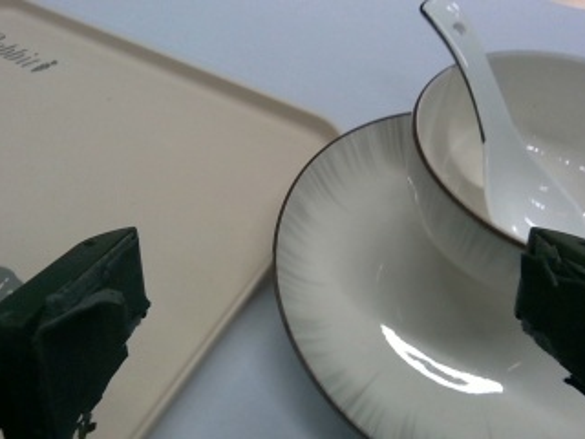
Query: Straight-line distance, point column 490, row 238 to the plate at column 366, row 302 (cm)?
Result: around 7.3 cm
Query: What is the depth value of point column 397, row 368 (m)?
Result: around 0.168 m
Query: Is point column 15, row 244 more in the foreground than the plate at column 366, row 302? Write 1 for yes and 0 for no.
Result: 0
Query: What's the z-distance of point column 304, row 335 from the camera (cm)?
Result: around 15.9 cm
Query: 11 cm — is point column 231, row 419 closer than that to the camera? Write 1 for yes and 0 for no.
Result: 0
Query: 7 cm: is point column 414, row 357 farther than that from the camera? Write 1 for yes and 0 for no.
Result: 1
